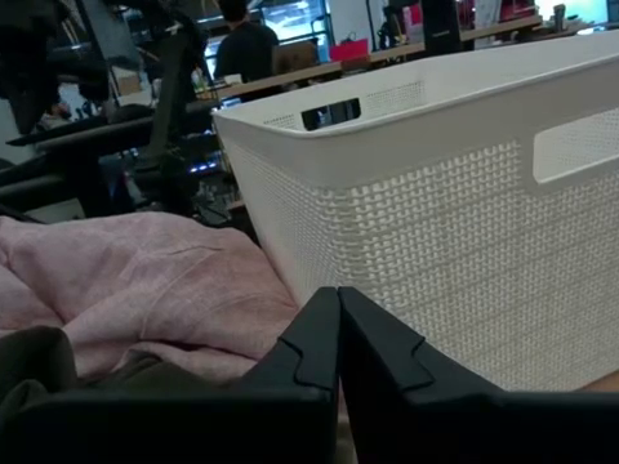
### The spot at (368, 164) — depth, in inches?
6.8 inches

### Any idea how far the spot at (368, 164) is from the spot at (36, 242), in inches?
14.5 inches

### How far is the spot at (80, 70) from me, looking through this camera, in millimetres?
523 millimetres

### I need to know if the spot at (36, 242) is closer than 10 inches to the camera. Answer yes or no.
no

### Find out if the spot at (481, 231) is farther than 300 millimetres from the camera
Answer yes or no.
no

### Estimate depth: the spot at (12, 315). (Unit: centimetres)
36.0 centimetres

